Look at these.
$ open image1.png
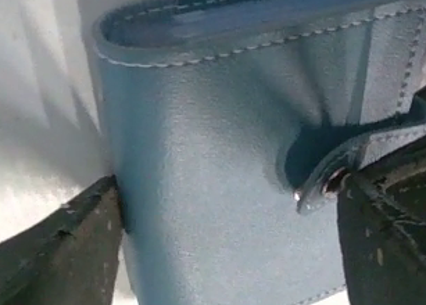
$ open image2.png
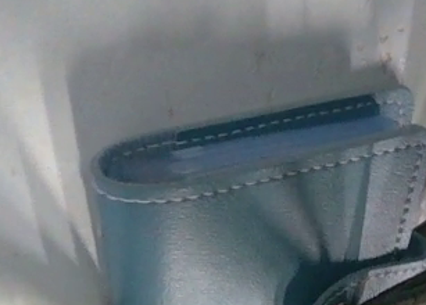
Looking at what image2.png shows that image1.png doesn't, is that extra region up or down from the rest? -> up
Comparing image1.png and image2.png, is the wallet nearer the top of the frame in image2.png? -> no
